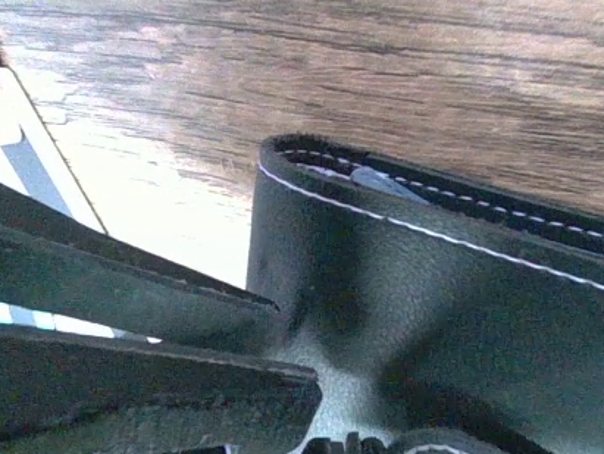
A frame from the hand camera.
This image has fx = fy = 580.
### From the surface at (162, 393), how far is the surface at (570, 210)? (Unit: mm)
68

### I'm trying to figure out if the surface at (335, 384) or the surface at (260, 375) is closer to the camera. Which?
surface at (260, 375)

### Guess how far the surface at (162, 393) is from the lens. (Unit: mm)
66

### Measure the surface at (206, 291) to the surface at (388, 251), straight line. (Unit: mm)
29

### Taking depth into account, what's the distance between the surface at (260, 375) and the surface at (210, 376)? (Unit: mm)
9

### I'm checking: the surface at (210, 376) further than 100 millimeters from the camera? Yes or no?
No

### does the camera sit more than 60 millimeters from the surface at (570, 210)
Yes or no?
Yes

